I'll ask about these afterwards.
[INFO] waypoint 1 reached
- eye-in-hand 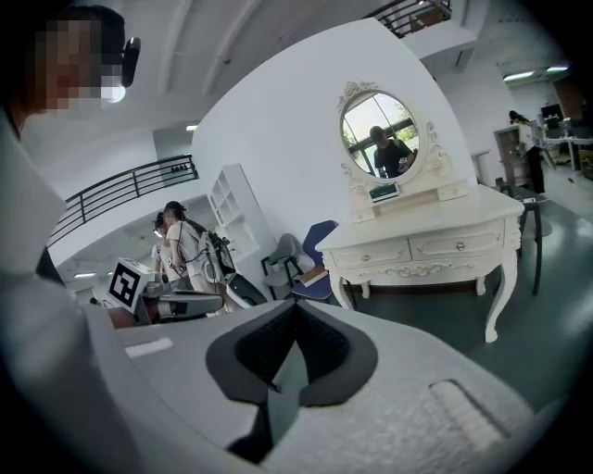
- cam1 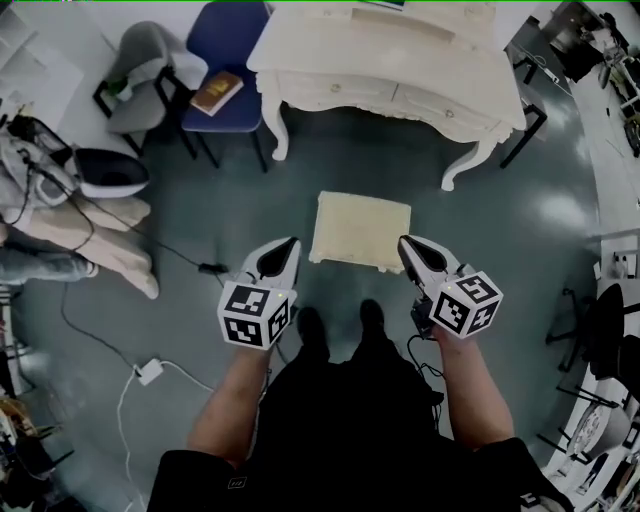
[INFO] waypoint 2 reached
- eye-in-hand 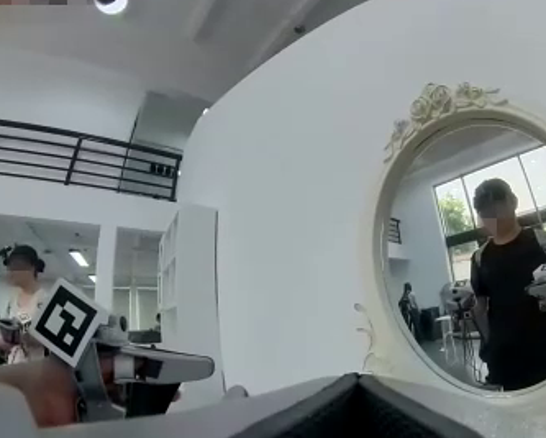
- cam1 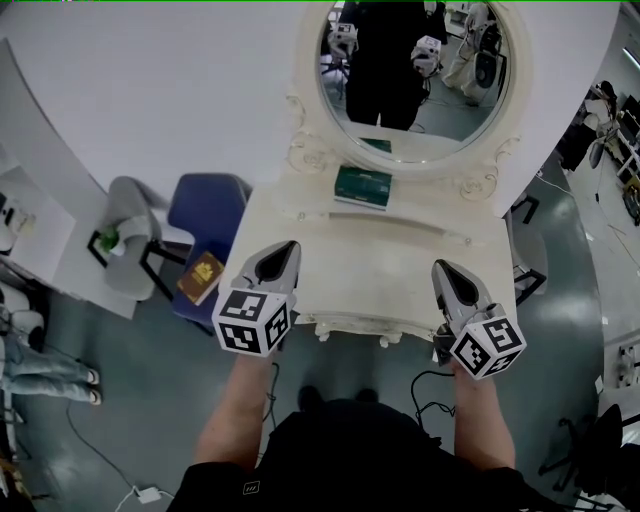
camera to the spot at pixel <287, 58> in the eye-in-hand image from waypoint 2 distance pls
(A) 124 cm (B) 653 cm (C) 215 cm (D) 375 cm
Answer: A
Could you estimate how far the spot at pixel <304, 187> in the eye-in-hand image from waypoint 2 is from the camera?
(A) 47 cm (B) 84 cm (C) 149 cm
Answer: B
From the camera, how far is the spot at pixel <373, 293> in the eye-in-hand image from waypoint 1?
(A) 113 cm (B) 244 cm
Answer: A
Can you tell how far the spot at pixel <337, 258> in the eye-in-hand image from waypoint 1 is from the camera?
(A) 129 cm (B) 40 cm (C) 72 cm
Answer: C
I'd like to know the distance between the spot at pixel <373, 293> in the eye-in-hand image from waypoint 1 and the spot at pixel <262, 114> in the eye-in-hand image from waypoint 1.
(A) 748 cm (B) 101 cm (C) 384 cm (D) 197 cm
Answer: D
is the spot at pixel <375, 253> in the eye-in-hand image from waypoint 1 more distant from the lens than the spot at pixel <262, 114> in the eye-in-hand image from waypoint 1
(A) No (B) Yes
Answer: A
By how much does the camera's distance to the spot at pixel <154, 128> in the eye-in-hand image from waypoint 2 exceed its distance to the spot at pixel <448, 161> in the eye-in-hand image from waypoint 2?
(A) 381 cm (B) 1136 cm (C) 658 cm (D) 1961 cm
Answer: A
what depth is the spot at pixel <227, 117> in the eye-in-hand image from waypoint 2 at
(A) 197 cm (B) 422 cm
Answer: A
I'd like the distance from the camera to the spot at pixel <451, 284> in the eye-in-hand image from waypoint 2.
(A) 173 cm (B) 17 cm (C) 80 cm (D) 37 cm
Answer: D
